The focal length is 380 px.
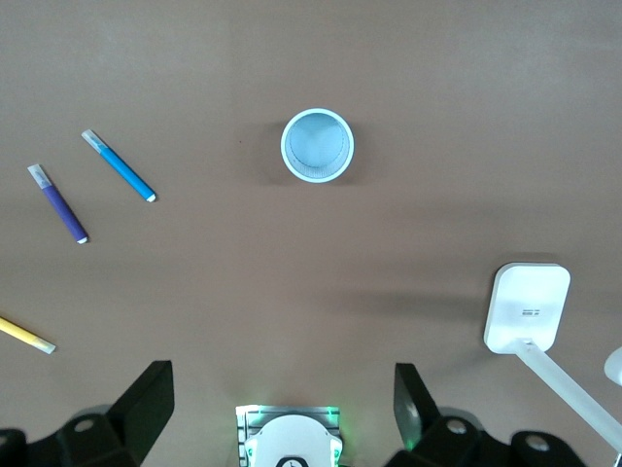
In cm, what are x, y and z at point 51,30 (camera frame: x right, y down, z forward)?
(-35.5, -27.8, 50.7)

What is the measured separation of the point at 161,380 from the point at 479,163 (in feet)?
1.799

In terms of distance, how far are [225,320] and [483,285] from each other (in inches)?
17.28

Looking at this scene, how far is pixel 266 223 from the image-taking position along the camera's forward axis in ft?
1.936

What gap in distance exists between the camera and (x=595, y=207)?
23.05 inches

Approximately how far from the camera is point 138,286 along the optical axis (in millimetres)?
624

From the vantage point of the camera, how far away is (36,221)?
58.8cm

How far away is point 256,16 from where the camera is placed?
0.501m

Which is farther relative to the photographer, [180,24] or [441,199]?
[441,199]

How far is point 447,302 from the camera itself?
2.083ft

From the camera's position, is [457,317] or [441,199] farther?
[457,317]

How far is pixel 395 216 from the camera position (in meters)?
0.588

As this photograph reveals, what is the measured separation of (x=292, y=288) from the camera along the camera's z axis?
0.626 m

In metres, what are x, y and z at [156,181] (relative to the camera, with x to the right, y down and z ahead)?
(-0.238, -0.081, 0.570)

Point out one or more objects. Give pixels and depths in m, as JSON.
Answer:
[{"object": "yellow marker", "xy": [24, 334], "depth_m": 0.641}, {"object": "white box", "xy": [527, 306], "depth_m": 0.621}, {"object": "pale blue cup", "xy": [318, 146], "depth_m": 0.546}, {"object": "dark purple marker", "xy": [58, 204], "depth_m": 0.571}]

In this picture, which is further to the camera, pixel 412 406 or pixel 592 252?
pixel 592 252

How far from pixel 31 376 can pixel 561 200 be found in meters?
0.957

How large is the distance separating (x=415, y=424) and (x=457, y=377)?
64.1cm
